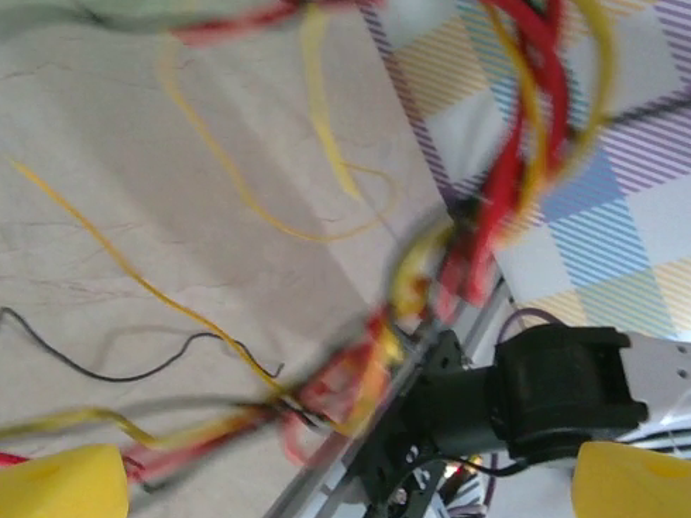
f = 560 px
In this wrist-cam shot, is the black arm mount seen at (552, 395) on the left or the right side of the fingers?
right
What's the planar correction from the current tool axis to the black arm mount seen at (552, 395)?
right 12.7 cm, then down 14.9 cm
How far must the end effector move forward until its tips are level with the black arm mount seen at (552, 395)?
around 20.1 cm
